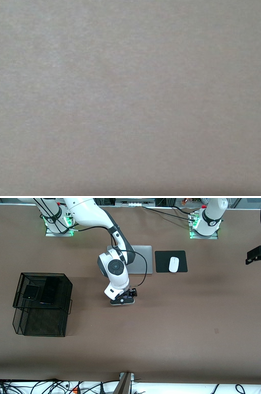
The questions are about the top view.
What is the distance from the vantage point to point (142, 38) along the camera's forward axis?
0.613 feet

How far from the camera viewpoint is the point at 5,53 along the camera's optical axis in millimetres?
190

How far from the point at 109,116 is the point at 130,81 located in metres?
0.02

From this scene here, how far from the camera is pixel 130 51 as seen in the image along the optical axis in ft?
0.61

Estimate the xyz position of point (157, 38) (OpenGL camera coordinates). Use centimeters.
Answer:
(1.3, 2.7, -18.6)

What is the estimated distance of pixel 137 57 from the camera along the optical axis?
0.19 metres

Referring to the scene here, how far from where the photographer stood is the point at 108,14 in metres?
0.19

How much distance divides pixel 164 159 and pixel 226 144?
0.098 feet

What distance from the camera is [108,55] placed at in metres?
0.19

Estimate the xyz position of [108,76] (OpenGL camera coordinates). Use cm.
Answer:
(-1.0, 0.9, -18.6)

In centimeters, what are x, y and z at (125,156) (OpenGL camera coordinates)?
(-0.2, -2.7, -18.3)

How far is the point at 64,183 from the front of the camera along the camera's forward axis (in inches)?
7.21

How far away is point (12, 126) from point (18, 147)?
1.1cm

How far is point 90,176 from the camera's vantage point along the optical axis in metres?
0.18

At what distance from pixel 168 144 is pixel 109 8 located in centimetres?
6.9

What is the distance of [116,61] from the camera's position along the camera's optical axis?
0.19 m

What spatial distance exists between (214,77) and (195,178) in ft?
0.15

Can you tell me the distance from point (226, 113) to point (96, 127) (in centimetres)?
6.0
